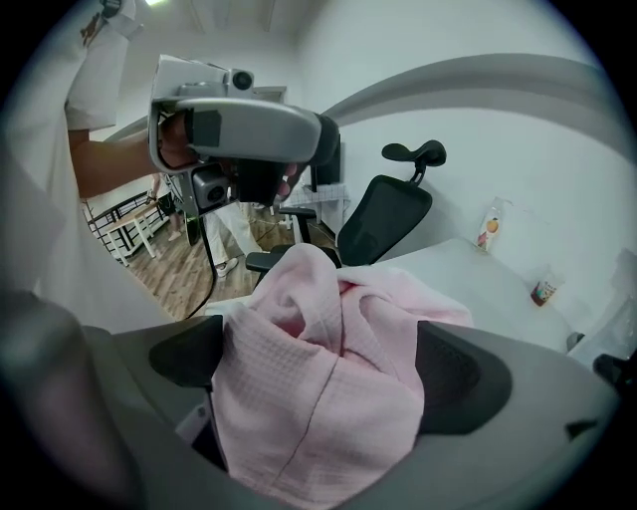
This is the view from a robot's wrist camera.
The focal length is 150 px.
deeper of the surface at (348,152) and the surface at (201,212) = The surface at (348,152).
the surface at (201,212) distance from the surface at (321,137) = 137 mm.
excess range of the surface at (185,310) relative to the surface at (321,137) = 1060 mm.
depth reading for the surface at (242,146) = 75 mm.
